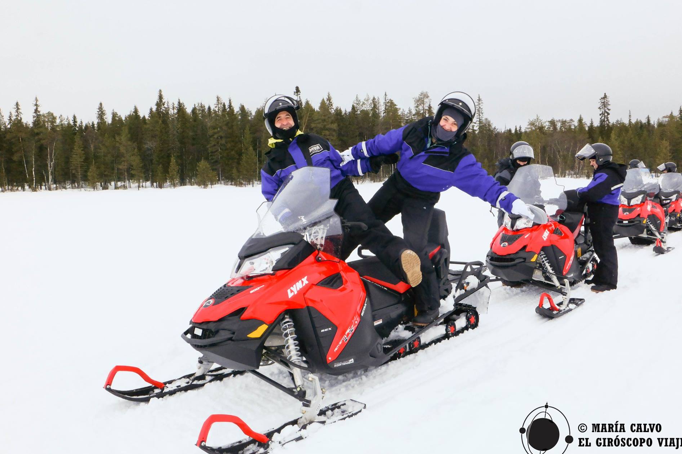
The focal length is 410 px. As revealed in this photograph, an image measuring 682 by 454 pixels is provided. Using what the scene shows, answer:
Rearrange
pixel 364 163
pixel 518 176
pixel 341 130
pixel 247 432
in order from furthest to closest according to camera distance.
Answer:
pixel 341 130, pixel 518 176, pixel 364 163, pixel 247 432

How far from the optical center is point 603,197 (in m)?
5.23

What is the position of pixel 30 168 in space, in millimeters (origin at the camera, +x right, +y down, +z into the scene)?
(-34794, -6561, 46634)

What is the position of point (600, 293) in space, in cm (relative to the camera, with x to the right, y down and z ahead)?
(317, 81, 489)

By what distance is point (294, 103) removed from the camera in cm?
360

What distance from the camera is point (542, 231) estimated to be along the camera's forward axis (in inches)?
183

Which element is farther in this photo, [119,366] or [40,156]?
[40,156]

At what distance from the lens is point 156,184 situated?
49.6 m

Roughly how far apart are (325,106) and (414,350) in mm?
41056

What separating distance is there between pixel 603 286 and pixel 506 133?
63542 millimetres

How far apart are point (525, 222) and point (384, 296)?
2.26m

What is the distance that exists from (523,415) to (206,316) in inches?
78.2

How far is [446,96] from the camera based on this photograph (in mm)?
3622

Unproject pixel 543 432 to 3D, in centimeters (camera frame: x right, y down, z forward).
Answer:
(113, 114, 225)

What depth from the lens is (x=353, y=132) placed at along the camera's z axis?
4534 centimetres

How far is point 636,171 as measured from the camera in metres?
8.23

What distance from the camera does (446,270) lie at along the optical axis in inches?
158

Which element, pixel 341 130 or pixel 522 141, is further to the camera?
pixel 341 130

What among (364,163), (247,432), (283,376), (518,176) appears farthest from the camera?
(518,176)

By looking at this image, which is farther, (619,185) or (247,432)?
(619,185)

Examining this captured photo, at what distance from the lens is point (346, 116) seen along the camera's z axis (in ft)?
153

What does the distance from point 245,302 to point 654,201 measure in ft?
30.6

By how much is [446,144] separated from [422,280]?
1.22 metres
